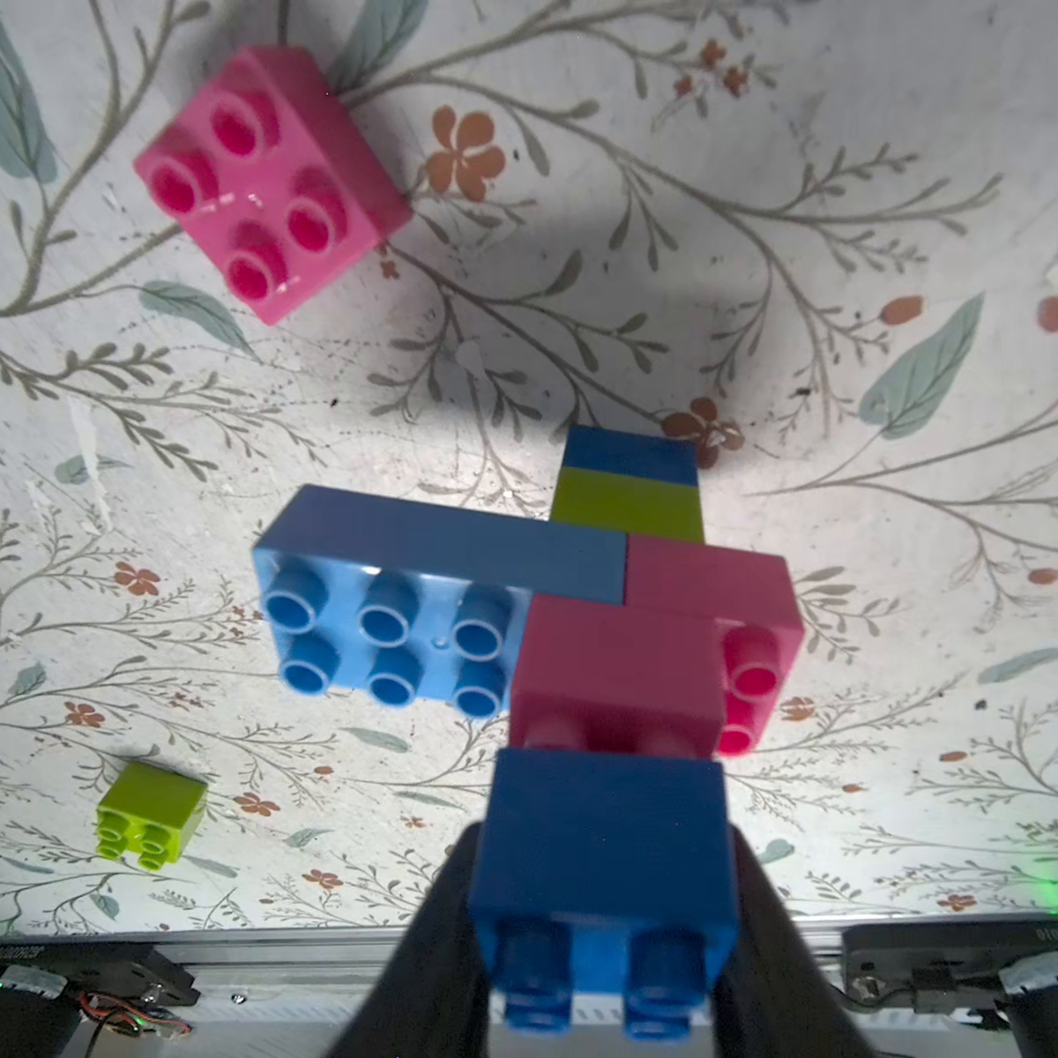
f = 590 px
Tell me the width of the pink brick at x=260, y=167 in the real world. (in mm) 35
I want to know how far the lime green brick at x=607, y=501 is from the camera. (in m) 0.127
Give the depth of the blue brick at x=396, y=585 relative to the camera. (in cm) 10.2
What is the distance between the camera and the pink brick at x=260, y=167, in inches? 4.0
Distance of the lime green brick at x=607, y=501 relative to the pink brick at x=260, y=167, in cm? 8.4
